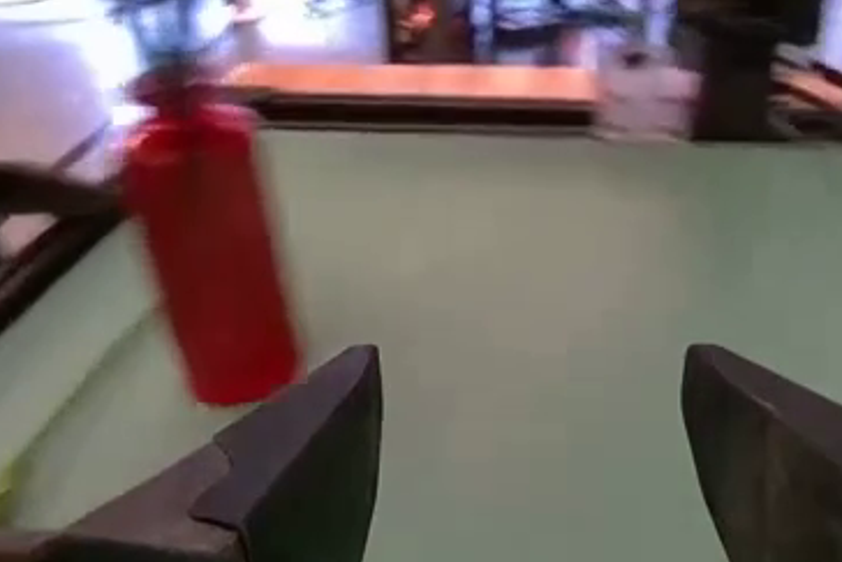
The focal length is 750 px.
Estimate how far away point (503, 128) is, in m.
0.501
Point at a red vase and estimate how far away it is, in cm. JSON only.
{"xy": [190, 179], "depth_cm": 25.9}
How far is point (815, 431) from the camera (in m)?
0.076
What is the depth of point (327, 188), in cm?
45.2
